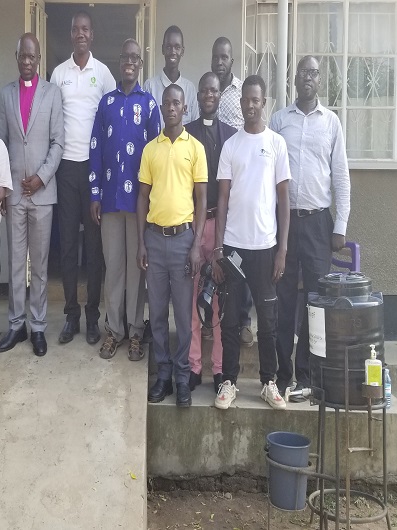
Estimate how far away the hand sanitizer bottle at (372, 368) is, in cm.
331.2
